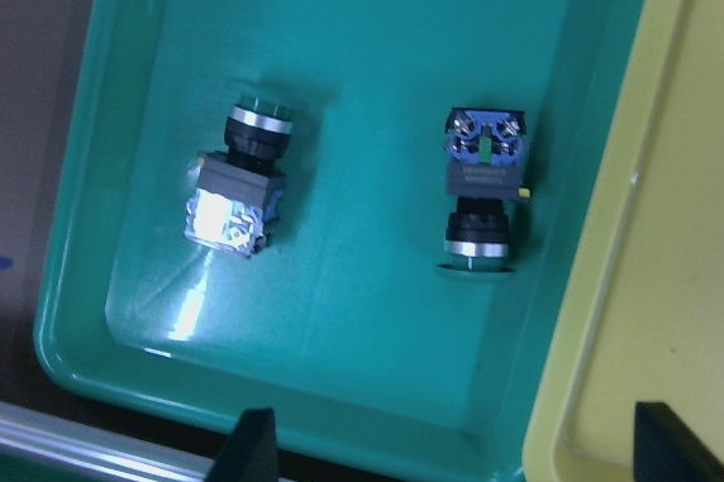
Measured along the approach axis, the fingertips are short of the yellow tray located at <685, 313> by 12.4 centimetres.
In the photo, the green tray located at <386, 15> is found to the left of the gripper.
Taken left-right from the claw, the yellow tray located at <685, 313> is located 12.2 centimetres to the right.
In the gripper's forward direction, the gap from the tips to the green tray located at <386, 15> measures 13.7 centimetres.
